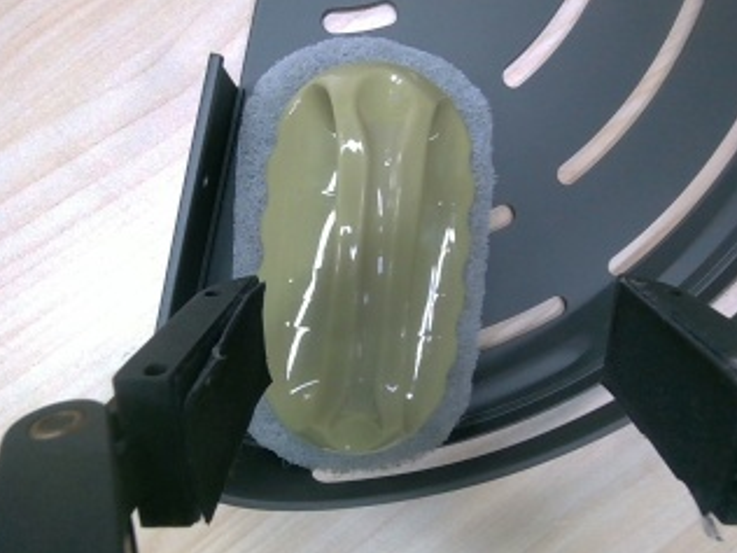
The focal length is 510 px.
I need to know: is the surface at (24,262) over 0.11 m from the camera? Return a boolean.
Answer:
true
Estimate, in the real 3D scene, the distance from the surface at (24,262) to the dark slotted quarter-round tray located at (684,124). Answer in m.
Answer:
0.241 m
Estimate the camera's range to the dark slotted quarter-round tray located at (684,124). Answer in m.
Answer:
0.185 m
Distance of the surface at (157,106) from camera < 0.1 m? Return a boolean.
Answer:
false
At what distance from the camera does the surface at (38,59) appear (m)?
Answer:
0.166 m
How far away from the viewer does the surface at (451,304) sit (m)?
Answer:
0.153 m
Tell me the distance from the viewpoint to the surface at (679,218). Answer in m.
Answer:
0.189 m
